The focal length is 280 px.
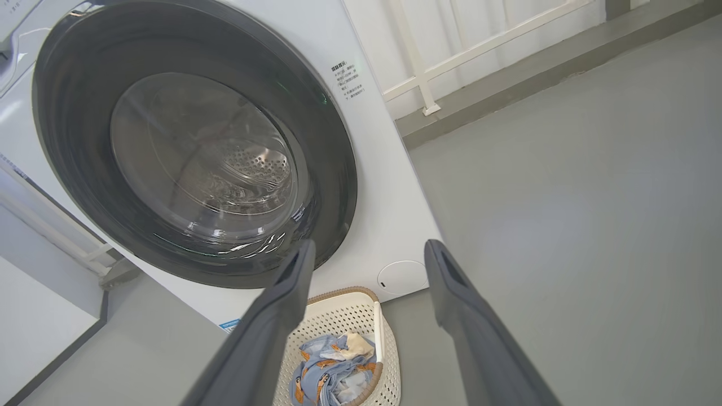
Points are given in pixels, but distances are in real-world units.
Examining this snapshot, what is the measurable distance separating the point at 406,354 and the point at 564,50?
1305mm

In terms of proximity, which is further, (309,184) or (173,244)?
(173,244)

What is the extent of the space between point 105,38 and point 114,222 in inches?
11.45

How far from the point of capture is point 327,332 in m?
0.610

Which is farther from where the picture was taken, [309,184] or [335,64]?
[309,184]

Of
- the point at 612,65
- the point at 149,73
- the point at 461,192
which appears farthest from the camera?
the point at 612,65

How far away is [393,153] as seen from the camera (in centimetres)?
42.0

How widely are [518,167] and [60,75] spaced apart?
0.958m

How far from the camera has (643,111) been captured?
2.380 ft

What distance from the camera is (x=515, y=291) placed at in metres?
0.525

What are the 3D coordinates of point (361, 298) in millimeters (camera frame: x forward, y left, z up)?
(542, -3, -185)

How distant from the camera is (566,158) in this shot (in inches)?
28.88

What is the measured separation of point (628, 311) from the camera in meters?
0.415

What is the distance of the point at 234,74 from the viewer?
32.8 cm

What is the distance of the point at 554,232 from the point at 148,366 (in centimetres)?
122.1

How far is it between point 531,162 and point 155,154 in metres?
0.888

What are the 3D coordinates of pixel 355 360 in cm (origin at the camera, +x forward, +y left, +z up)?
(49.3, 0.8, -28.0)

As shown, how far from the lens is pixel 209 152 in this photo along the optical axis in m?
0.459

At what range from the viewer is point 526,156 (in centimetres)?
81.5

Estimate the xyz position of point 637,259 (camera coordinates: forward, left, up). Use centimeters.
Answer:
(46.4, -48.3, -9.7)

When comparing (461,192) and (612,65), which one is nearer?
(461,192)

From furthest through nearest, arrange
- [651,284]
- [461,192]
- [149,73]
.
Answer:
[461,192]
[651,284]
[149,73]

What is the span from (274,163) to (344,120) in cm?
15.8
